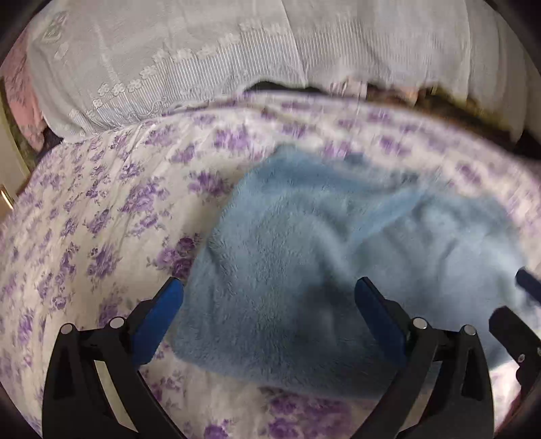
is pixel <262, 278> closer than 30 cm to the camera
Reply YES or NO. YES.
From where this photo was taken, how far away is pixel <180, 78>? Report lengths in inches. 15.5
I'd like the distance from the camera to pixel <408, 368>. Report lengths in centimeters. 4.2
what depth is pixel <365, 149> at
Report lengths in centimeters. 26.3
